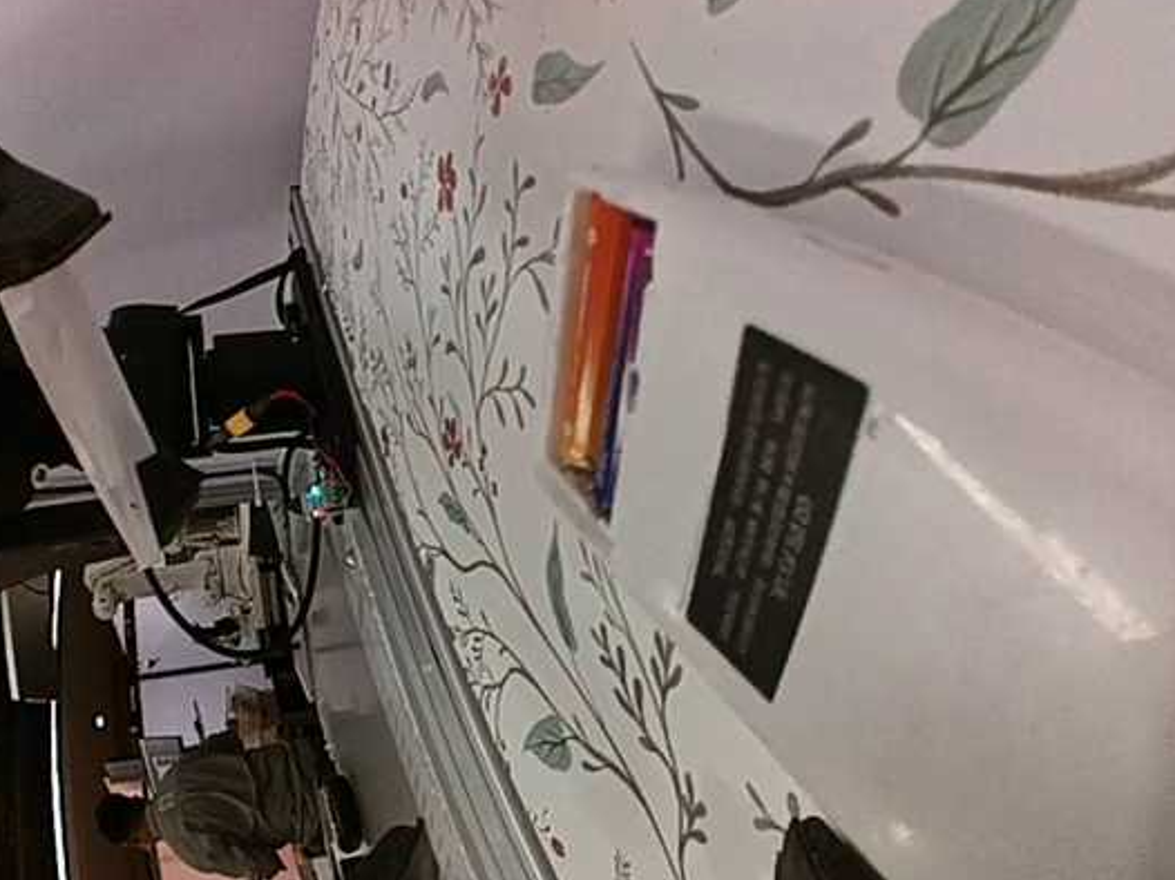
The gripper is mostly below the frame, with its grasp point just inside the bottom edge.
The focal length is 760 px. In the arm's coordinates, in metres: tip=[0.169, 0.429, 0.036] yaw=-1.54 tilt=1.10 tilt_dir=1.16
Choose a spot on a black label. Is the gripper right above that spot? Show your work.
Black label: pixel (794, 425)
Where the gripper would land: (771, 802)
Offset right in the image ≈ 0.028 m
Offset up in the image ≈ 0.056 m
Image right, in the arm's axes = (cos(yaw), sin(yaw)) = (cos(-1.54), sin(-1.54)) = (0.031, -1.000)
Image up, in the arm's axes = (-sin(yaw), cos(yaw)) = (1.000, 0.031)
Move = offset right · image right + offset up · image up = 0.028 · (0.031, -1.000) + 0.056 · (1.000, 0.031) = (0.057, -0.026) m
Goal = tip + move = (0.169, 0.429) + (0.057, -0.026) = (0.226, 0.403) m
Length of the move = √(0.057² + (-0.026)²) = 0.063 m
Lined up (within 0.02 m)? 0.063 ≥ 0.02, so no
